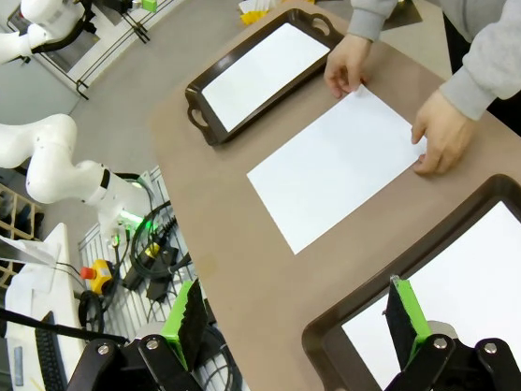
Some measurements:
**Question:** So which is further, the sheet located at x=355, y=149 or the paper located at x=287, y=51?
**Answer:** The paper, by depth.

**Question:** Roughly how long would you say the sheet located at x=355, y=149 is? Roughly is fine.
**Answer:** About 0.30 meters.

